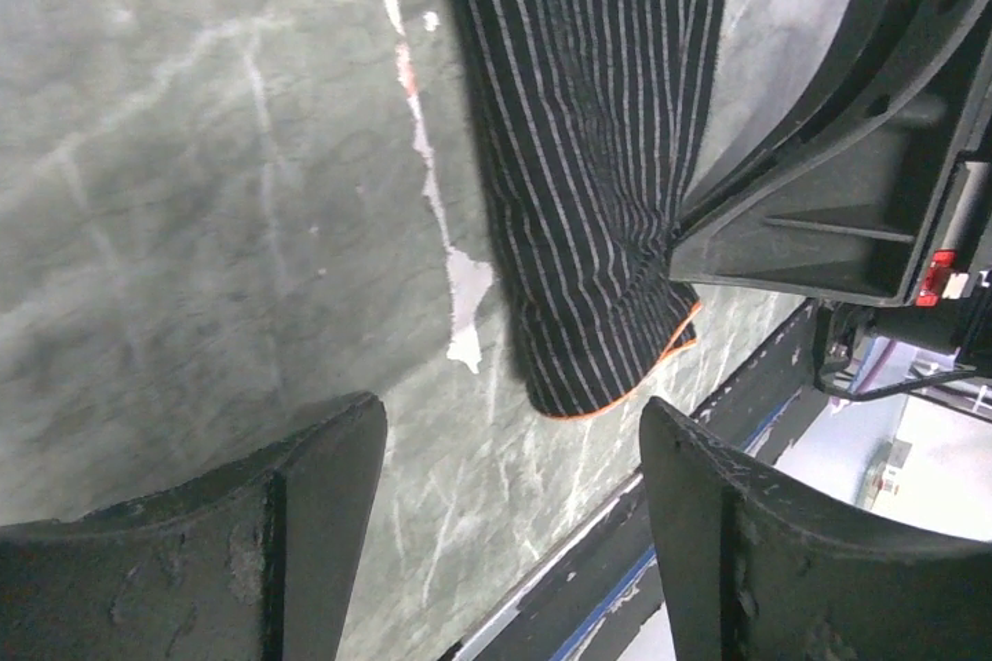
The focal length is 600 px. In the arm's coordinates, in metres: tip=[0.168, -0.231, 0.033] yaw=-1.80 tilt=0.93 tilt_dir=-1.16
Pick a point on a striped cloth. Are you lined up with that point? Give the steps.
Striped cloth: at (591, 69)
Where the gripper would land if lowered vertically: (441, 371)
Error right in the picture ≈ 0.044 m
Error up in the picture ≈ 0.078 m
Picture right, in the arm's axes = (cos(yaw), sin(yaw)) = (cos(-1.80), sin(-1.80)) = (-0.227, -0.974)
Picture up, in the arm's axes = (-sin(yaw), cos(yaw)) = (0.974, -0.227)
Move = error right * picture right + error up * picture up = 0.044 * (-0.227, -0.974) + 0.078 * (0.974, -0.227) = (0.066, -0.061) m
Target = tip + move = (0.168, -0.231) + (0.066, -0.061) = (0.234, -0.292) m
Distance to move = sqrt(0.066^2 + (-0.061)^2) = 0.090 m
Lined up (within 0.02 m)? 0.090 >= 0.02, so no
